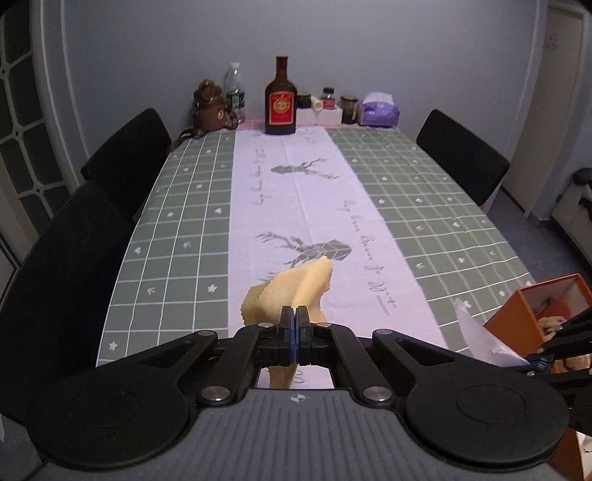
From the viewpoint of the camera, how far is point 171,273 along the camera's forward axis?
41.3 cm

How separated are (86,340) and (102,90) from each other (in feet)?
2.994

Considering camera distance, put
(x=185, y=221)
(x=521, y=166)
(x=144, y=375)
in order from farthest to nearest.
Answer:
(x=521, y=166) > (x=185, y=221) > (x=144, y=375)

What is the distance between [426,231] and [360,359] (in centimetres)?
50.5

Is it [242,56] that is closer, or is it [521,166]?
[242,56]

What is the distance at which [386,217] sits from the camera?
0.542 metres

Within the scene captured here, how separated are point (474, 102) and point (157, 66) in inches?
52.35

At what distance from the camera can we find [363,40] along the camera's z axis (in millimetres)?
765

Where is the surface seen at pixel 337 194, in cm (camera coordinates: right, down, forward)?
(8.9, -11.2, 58.9)

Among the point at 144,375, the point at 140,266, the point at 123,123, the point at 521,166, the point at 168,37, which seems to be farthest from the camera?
the point at 521,166

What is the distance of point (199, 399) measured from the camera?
0.057 metres

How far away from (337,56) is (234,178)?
61.6 cm

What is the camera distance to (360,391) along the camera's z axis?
0.198 feet

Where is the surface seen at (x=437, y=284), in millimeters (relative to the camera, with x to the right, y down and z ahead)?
(236, 64, 421)

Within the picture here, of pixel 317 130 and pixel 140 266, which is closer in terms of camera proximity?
pixel 140 266

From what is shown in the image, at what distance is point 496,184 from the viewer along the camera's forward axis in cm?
58.4

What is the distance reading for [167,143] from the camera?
746 mm

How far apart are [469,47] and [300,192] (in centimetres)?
104.9

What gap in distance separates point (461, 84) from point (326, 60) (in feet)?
2.061

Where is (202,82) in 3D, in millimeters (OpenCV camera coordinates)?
(-303, -529, 741)

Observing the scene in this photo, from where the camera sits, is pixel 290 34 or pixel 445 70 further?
pixel 445 70

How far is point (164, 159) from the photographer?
711 millimetres

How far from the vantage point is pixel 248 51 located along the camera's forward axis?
0.748 m
